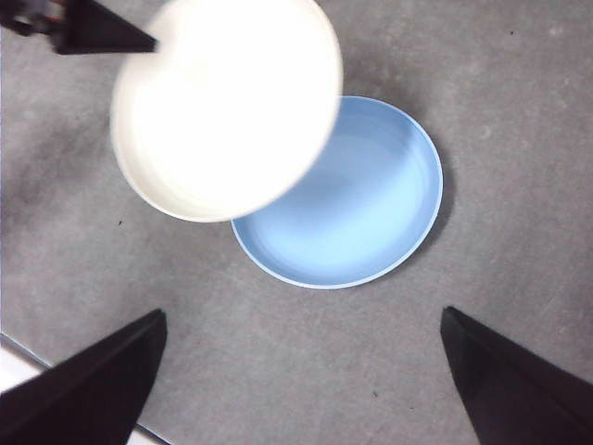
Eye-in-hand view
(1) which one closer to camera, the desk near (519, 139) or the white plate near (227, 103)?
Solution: The white plate
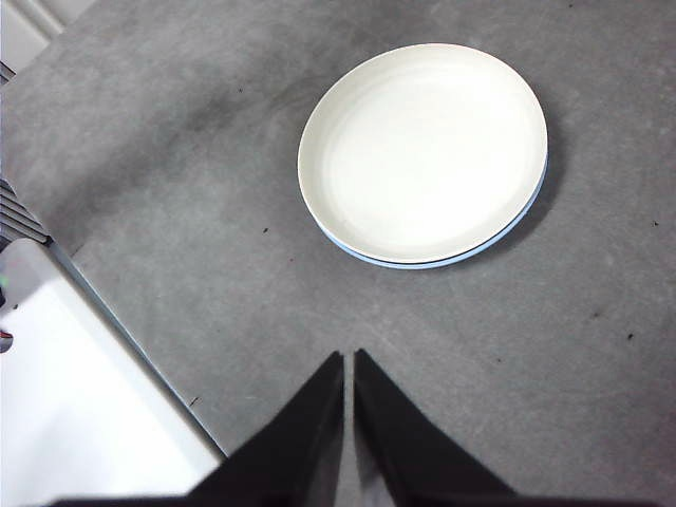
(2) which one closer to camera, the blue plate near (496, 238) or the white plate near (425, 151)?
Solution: The blue plate
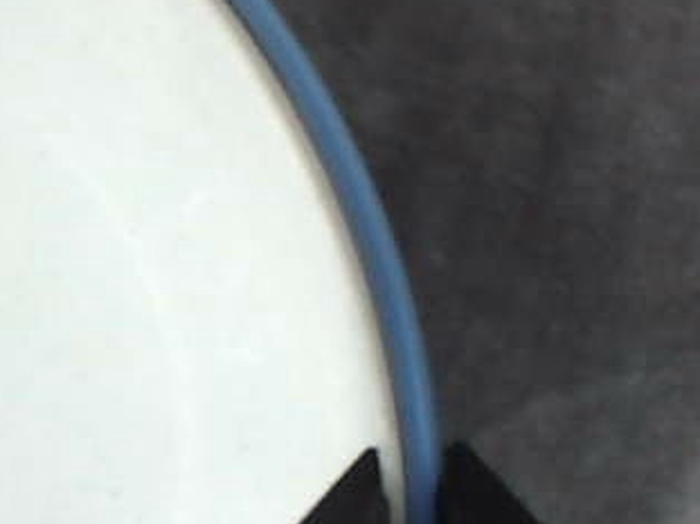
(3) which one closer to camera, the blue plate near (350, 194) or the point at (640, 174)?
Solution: The blue plate near (350, 194)
